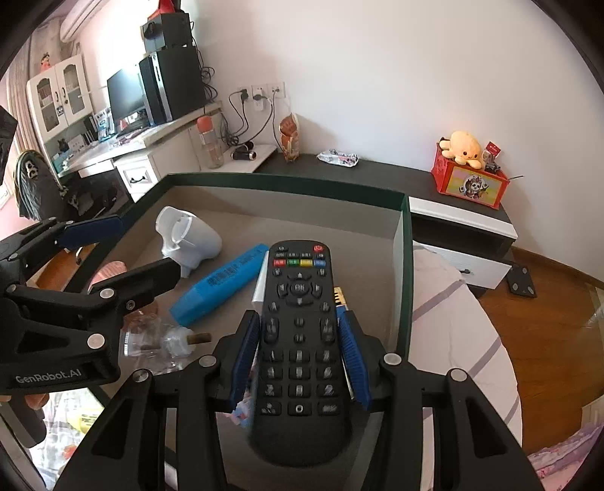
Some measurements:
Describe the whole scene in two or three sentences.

A black gripper with blue pads holds a black remote control above a dark-rimmed bin containing a blue marker-like item, a white plastic object and a clear bottle. Behind it are a white desk with a monitor and a black computer case, and a low dark-topped cabinet with a yellow plush toy on a red box. The room has pale walls and a wooden floor.

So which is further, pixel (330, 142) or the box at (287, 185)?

pixel (330, 142)

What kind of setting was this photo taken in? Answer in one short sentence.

It was taken indoors, in a furnished room of what looks like a home.

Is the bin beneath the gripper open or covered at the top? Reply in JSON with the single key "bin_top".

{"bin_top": "open"}

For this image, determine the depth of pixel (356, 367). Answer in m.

0.079

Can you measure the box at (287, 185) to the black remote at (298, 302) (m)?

0.134

